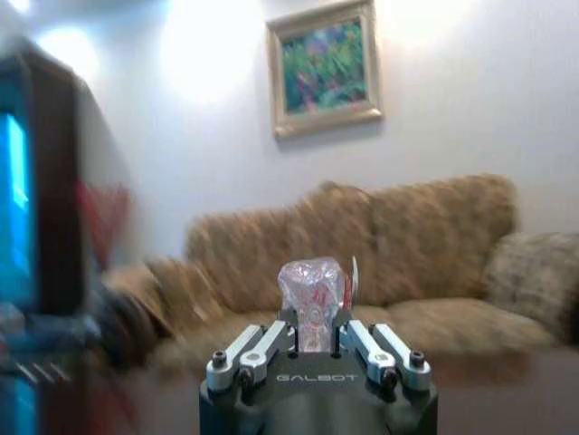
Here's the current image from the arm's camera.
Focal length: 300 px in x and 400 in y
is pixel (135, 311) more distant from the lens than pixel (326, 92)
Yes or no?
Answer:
No
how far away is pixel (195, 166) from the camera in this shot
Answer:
~2.32 m
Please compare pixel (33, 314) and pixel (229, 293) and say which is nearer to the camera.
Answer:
Pixel (229, 293)
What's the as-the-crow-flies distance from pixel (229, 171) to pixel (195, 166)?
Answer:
~0.29 m
